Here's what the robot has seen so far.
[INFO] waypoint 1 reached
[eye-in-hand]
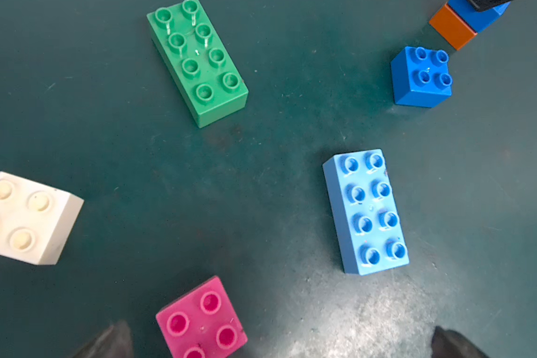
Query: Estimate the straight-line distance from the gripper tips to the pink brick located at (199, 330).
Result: 6.2 cm
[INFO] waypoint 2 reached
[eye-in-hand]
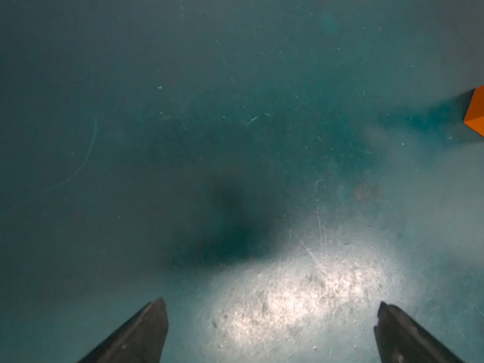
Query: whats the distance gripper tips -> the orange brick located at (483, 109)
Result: 20.5 cm
